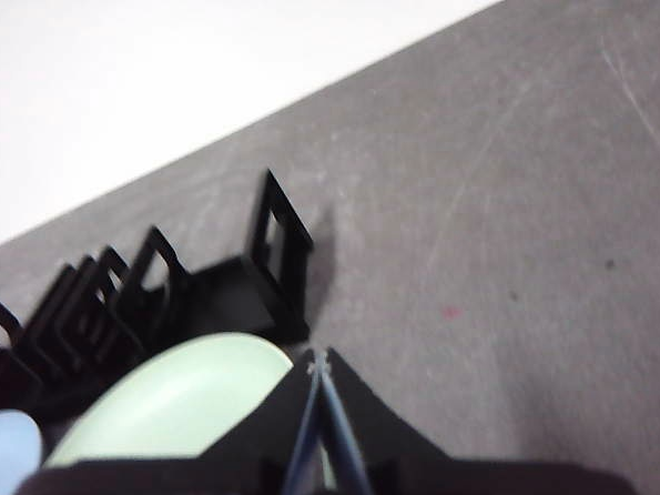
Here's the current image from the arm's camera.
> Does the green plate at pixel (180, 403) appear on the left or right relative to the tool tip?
Left
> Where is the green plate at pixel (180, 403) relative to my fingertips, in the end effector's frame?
Left: 92 mm, down: 133 mm, forward: 160 mm
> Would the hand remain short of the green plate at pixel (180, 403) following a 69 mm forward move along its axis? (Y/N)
Y
